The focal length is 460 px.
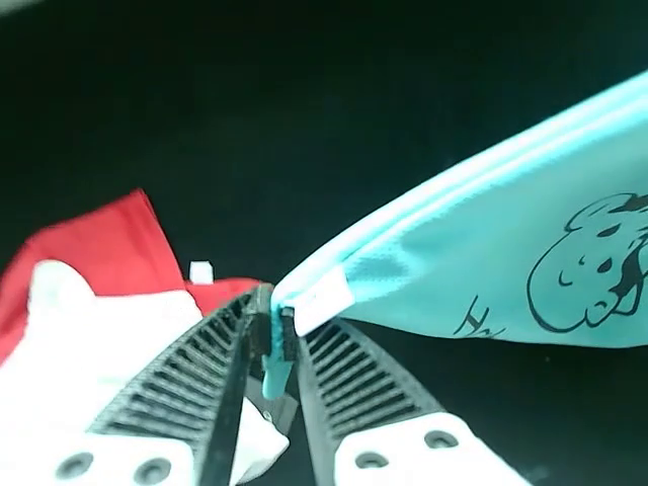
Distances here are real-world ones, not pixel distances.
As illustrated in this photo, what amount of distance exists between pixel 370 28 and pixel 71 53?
0.24 m

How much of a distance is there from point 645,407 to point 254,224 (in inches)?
11.52

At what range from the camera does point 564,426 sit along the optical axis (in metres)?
0.30

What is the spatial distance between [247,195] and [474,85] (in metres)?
0.19

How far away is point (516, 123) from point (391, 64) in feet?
0.34

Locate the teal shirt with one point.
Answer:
(506, 263)

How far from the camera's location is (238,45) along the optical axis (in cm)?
37.2

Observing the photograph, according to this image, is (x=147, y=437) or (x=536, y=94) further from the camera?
(x=536, y=94)

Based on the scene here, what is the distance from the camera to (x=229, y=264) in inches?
13.92

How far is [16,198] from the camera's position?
1.291 ft

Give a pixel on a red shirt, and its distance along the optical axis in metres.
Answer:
(92, 254), 0.355 metres

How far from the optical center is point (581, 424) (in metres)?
0.30

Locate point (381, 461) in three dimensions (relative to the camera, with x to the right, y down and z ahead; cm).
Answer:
(0.9, 3.6, 7.5)

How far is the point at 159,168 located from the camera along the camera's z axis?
1.226 feet

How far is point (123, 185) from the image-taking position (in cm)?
37.7

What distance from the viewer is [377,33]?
355 mm

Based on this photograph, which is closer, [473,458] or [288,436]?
[473,458]

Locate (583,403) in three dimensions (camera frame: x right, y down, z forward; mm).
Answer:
(170, 105, 299)

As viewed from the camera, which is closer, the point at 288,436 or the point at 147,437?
the point at 147,437
